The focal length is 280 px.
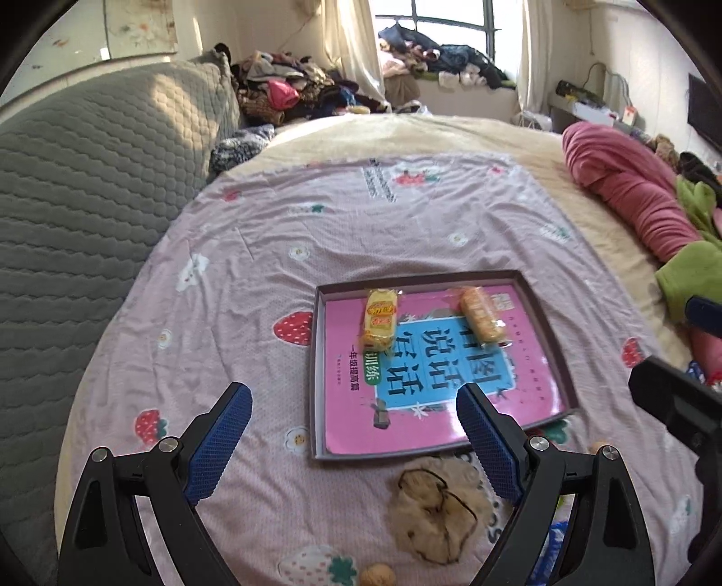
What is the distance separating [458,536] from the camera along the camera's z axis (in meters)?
0.17

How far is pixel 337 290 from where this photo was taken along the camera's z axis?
0.39 meters

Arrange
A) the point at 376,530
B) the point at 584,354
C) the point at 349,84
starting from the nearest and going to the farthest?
the point at 376,530 → the point at 584,354 → the point at 349,84

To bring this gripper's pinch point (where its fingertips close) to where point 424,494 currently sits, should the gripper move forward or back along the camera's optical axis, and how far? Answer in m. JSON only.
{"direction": "forward", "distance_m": 0.073}

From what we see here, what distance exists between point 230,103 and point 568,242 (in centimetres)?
154.1

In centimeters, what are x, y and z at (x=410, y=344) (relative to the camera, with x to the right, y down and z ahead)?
(6.7, 4.5, 34.3)

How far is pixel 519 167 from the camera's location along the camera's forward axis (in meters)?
0.67

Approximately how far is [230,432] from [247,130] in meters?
1.45

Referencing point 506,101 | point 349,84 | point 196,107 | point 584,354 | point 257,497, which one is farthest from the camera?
point 506,101

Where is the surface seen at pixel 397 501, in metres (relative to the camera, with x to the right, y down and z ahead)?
(0.040, 0.191, 0.227)

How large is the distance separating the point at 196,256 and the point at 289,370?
1.109ft

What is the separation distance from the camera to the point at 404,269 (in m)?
0.41

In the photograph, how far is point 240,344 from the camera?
1.180ft

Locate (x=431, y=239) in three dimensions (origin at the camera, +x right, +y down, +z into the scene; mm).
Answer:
(128, -120, 456)

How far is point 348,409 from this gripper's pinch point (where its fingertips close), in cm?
18.4

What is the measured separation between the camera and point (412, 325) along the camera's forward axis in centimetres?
36.1

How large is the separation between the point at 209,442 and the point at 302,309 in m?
0.33

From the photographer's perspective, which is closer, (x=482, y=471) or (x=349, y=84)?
(x=482, y=471)

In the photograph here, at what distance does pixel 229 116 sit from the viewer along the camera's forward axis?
102.4 centimetres

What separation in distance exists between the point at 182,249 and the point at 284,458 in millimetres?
480

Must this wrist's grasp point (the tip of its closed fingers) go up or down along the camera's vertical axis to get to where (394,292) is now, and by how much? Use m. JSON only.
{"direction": "up", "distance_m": 0.057}

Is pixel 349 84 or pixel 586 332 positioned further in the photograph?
pixel 349 84

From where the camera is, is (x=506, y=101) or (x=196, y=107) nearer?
(x=196, y=107)

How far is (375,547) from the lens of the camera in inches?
7.65

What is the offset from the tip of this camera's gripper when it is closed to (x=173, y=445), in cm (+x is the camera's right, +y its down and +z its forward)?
(-5.7, 0.8, -6.5)

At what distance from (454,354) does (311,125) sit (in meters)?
1.35

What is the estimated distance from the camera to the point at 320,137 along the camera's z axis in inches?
39.06
